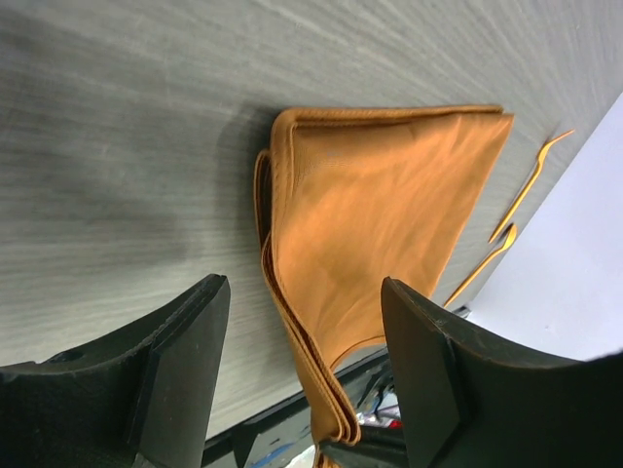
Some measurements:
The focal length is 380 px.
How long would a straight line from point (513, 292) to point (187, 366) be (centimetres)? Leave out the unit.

79.7

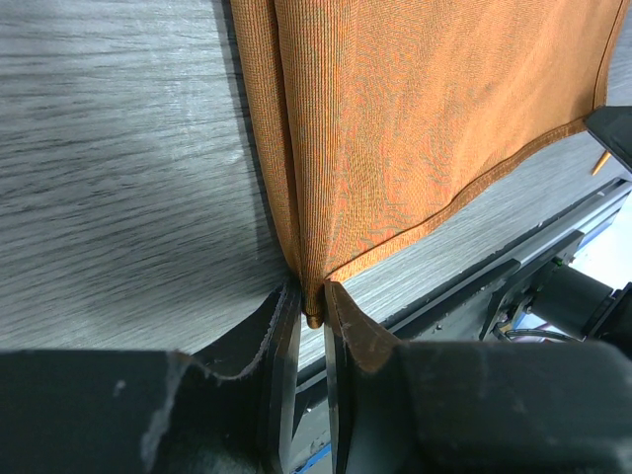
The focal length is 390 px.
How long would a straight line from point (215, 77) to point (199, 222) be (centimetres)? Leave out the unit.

4.0

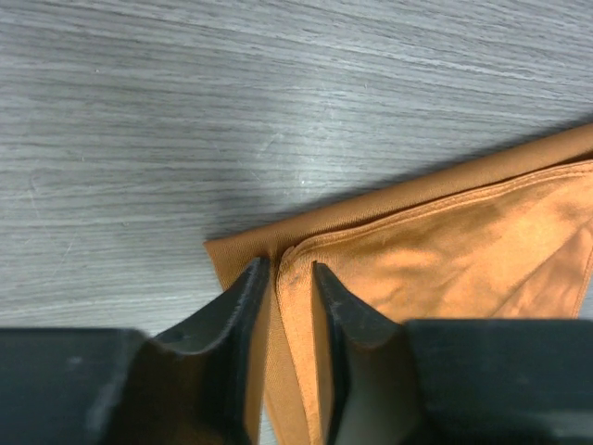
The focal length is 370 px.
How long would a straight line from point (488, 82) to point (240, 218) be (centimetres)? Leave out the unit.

12.3

